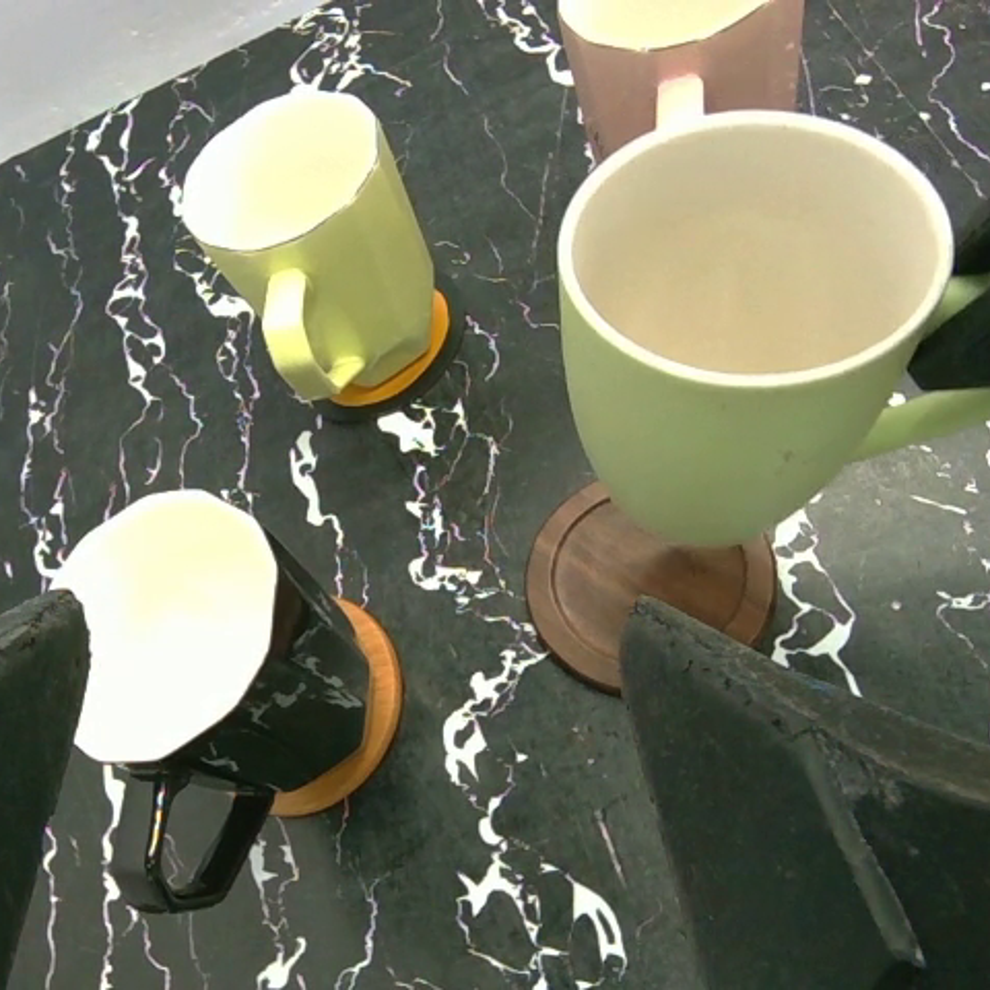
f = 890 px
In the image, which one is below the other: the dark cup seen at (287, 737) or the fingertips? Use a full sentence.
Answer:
The dark cup seen at (287, 737) appears below the fingertips in the image.
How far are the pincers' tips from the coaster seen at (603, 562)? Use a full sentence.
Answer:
The distance separating the coaster seen at (603, 562) from the fingertips is 21.1 cm.
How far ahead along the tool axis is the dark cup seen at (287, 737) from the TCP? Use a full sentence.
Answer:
In the gripper's forward direction, the gap from the tips to the dark cup seen at (287, 737) measures 3.9 cm.
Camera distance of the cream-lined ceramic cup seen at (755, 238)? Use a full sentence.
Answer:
Seen from the camera, the cream-lined ceramic cup seen at (755, 238) lies at a depth of 22.9 cm.
